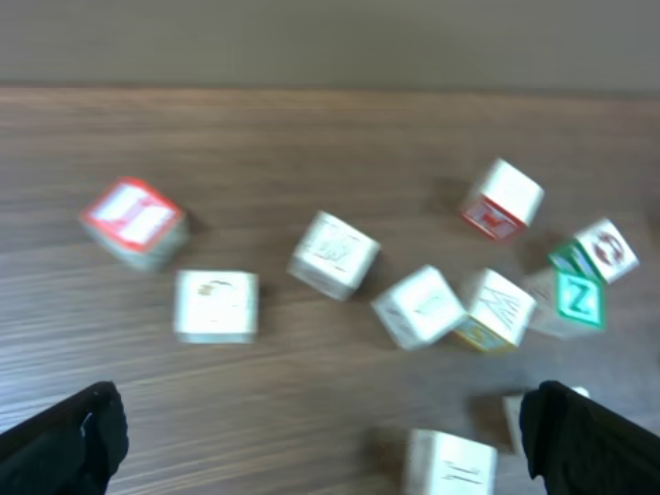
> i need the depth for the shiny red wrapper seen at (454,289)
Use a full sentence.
I don't see the shiny red wrapper anywhere in the frame.
> Estimate how far from the lens the pale cube seen at (216,305) is. Tell me briefly.
Depth: 21.3 centimetres.
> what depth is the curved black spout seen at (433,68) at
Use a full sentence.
I can't find the curved black spout in this picture.
